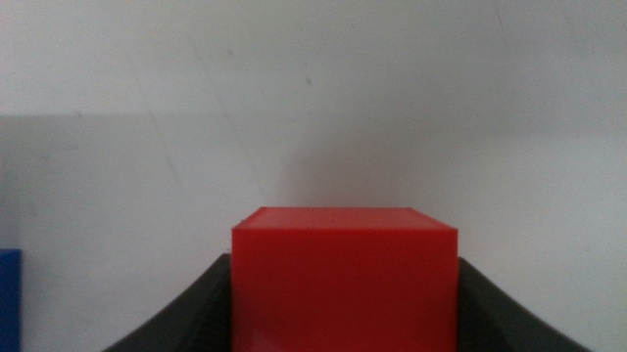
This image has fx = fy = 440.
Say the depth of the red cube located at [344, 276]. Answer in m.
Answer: approx. 0.106m
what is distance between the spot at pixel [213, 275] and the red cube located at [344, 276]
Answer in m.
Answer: approx. 0.031m
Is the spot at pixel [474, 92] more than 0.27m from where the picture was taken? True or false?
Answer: false
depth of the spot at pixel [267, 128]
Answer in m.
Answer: approx. 0.154m
